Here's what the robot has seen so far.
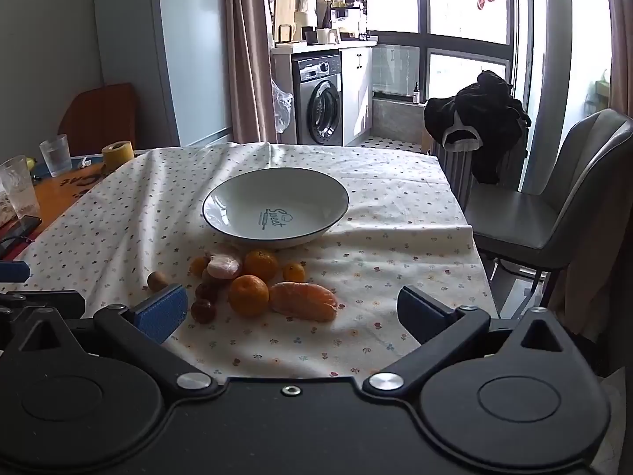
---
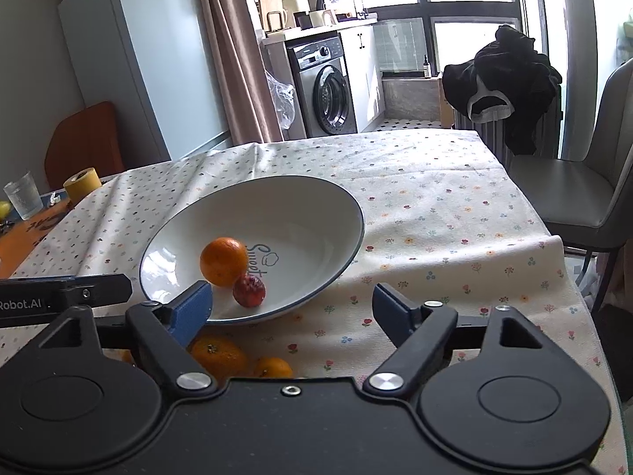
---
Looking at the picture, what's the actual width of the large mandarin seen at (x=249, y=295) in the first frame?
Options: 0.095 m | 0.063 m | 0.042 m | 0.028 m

0.042 m

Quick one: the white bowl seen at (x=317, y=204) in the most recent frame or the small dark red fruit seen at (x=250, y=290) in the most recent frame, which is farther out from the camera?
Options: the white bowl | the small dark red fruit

the white bowl

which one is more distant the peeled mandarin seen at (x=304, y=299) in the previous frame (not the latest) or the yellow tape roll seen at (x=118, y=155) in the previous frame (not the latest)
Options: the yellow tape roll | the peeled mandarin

the yellow tape roll

